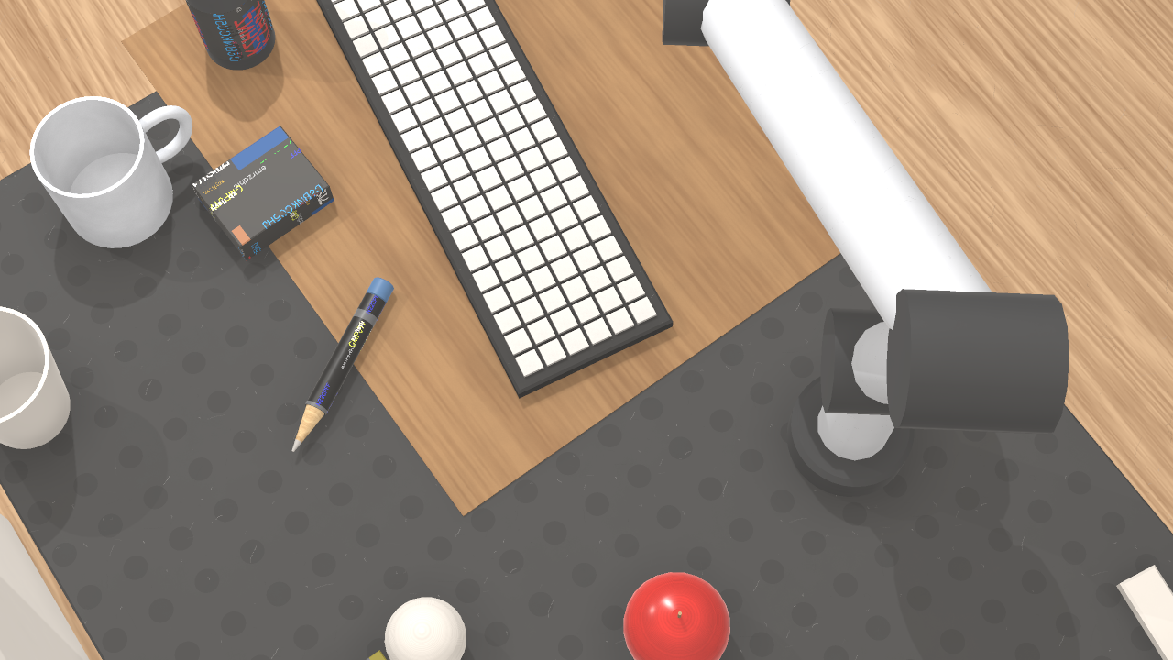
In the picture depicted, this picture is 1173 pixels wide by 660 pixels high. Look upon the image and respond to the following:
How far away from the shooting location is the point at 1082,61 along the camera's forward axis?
6.769 feet

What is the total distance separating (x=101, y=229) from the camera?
125.1 cm

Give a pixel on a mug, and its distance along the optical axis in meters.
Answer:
[100,159], 1.307 meters

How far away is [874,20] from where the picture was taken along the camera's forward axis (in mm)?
2085

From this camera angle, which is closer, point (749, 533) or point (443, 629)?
point (443, 629)

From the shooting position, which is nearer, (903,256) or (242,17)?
(903,256)

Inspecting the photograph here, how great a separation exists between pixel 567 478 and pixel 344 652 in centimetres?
20.4

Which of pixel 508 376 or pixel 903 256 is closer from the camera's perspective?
pixel 903 256

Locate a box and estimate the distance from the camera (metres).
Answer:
(263,192), 1.269 metres

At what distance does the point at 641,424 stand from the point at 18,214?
51.8cm

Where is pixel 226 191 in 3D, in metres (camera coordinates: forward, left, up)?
(1.270, 0.277, 0.107)

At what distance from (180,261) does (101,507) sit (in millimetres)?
201

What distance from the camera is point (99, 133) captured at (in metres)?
1.276

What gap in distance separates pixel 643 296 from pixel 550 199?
10.8cm

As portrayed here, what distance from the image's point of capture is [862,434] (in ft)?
3.705

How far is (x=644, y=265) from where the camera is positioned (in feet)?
4.190

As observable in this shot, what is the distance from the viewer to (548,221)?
4.173 ft

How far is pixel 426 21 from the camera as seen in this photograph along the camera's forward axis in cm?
133.6

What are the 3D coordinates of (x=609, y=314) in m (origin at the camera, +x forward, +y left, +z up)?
(1.244, -0.018, 0.011)
